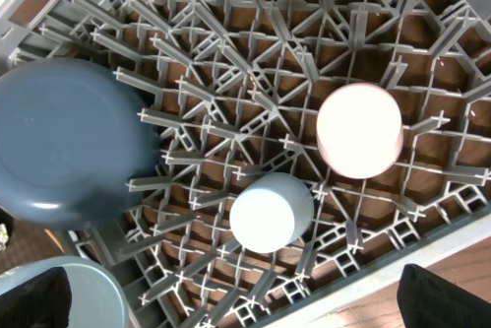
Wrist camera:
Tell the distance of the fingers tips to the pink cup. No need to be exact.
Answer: 17 cm
